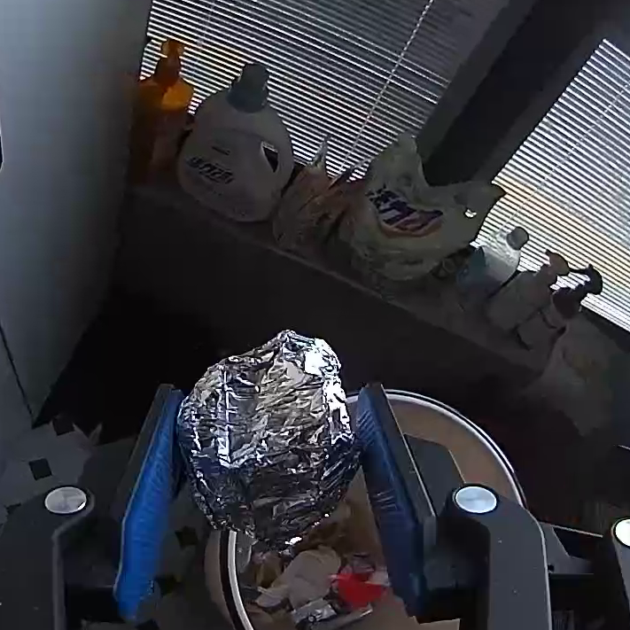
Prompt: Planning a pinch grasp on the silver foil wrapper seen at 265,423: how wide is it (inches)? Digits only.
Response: 1.4

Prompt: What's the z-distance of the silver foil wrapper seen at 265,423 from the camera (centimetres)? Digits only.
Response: 10.7

